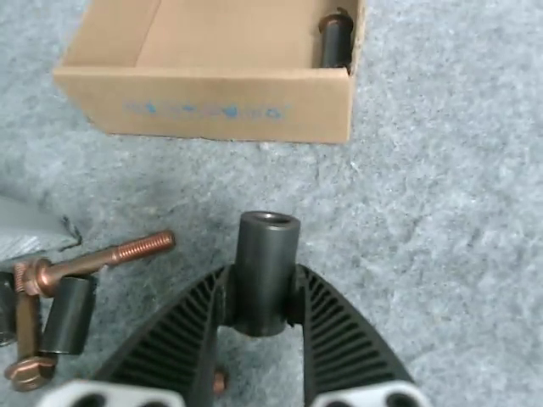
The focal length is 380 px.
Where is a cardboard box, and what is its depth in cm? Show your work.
Position in the image: (213, 103)
Edges: (53, 72), (355, 72)
Apparent size = 355 - 53 = 302 px
Actual size ≈ 14.8 cm
Depth = focal length × actual size / apparent size = 380 × 14.8 / 302 = 18.6 cm
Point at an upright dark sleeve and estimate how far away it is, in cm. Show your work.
Position in the image: (265, 262)
Edges: (252, 335), (272, 212)
Apparent size = √((272 - 252)² + (335 - 212)²) = 125 px
Actual size ≈ 4.1 cm
Depth = focal length × actual size / apparent size = 380 × 4.1 / 125 = 12.5 cm
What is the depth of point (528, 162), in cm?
18.8
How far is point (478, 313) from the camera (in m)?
0.161
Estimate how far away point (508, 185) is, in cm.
18.4
